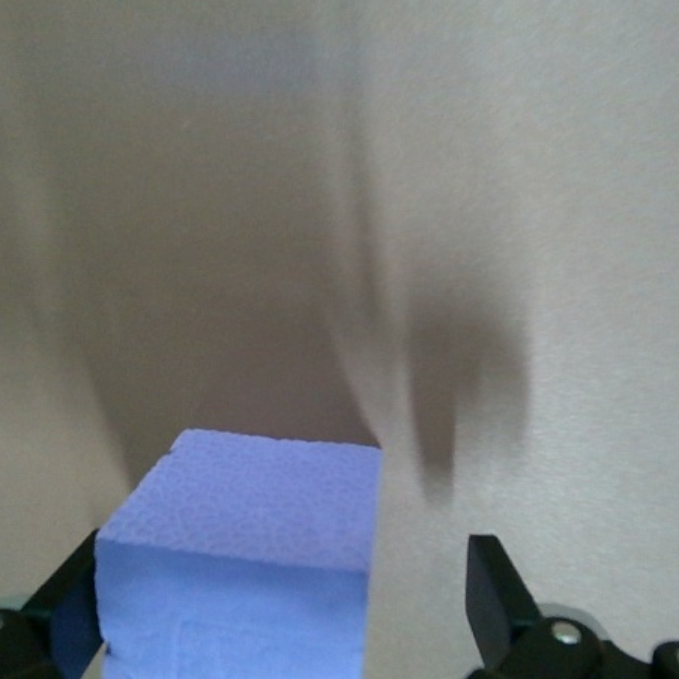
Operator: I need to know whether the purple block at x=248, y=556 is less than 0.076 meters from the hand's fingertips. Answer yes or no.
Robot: yes
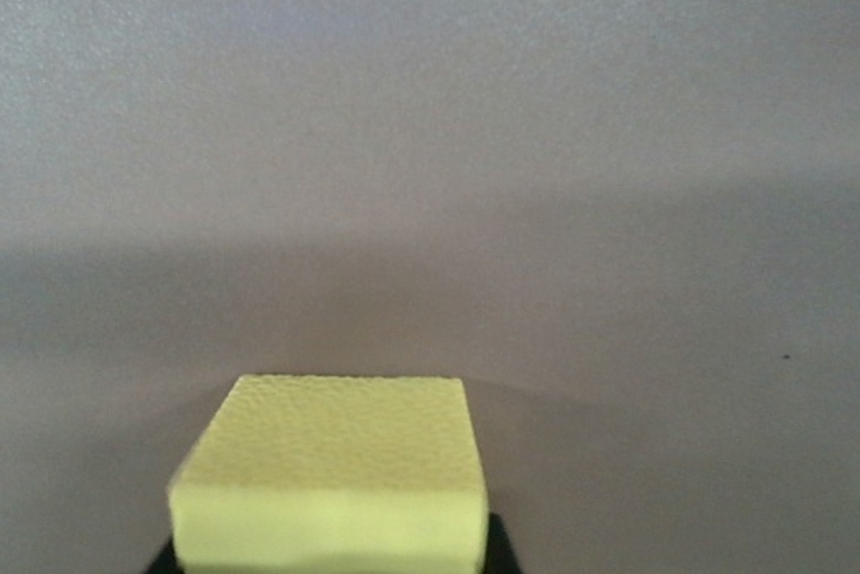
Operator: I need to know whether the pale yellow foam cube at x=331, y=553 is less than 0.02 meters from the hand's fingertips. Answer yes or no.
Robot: no
